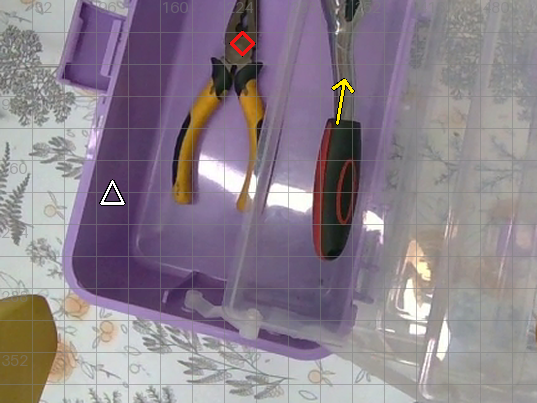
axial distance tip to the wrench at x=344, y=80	152 millimetres
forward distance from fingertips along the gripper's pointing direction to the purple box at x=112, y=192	173 millimetres
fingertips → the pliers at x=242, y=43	247 millimetres
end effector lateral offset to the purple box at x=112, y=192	left by 103 millimetres
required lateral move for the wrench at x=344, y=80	right
